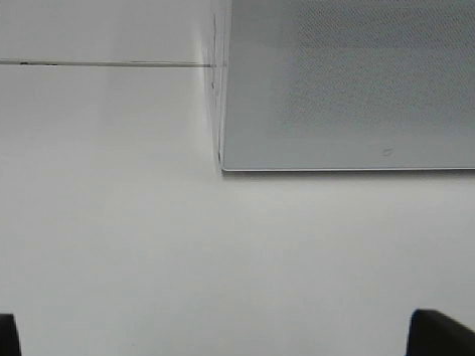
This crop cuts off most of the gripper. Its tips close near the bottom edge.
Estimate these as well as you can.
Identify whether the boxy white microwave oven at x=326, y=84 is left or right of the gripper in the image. right
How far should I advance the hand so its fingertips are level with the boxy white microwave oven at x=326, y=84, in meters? approx. 0.375 meters
